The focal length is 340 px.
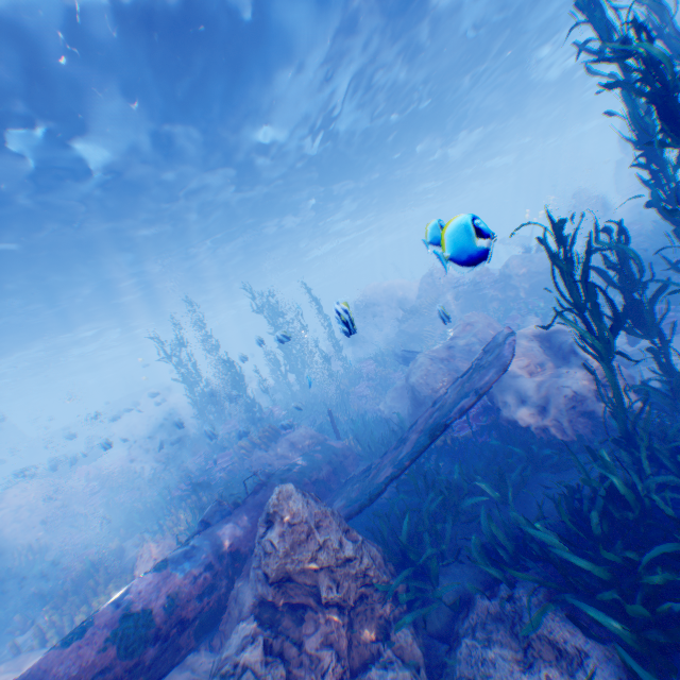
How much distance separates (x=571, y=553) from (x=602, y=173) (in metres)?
64.6

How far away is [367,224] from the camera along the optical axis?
40594 millimetres

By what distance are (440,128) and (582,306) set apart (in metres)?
22.8

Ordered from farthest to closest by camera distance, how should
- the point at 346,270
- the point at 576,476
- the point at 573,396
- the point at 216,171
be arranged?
the point at 346,270
the point at 216,171
the point at 573,396
the point at 576,476

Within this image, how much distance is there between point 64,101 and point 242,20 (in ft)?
17.4

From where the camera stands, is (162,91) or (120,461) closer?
(162,91)

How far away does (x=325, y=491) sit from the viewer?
8.77 m

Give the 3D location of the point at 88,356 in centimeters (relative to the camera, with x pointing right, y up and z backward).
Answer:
(-3005, -197, -4066)

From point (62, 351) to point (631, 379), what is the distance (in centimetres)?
4205

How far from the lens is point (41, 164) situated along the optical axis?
10797mm

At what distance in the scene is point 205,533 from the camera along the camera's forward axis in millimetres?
6191

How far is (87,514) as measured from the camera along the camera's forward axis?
15109mm

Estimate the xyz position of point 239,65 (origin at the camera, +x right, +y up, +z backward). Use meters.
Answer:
(-3.13, 8.56, -10.60)

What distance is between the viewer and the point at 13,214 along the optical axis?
12336 mm

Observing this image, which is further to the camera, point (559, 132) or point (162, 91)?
point (559, 132)

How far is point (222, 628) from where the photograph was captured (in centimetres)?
553

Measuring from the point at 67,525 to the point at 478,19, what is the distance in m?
28.1

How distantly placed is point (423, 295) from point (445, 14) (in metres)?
13.3

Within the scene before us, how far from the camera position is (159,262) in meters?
23.0

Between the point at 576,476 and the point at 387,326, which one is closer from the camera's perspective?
the point at 576,476

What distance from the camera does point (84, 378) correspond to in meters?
55.1

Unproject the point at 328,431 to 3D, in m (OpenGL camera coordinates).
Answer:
(-0.48, -3.92, -14.51)

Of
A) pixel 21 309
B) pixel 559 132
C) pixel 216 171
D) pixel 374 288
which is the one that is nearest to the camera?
pixel 216 171
